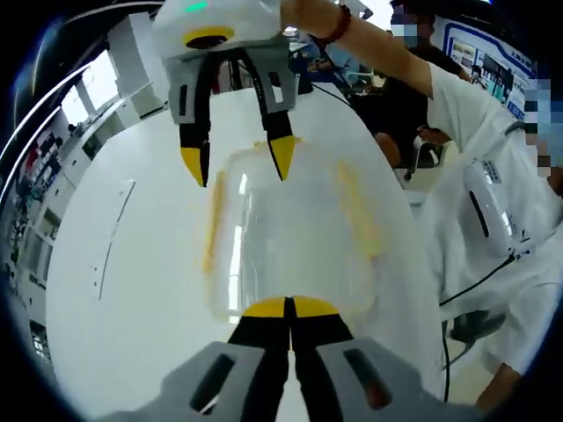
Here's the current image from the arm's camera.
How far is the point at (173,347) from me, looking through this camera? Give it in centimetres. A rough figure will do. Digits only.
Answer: 16
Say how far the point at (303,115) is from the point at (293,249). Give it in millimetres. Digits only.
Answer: 341
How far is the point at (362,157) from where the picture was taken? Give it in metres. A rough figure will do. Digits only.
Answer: 0.32
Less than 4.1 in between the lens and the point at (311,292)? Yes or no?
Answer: No
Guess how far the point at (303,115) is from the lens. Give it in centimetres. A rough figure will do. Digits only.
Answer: 42
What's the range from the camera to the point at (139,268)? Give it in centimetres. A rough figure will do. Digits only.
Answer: 23
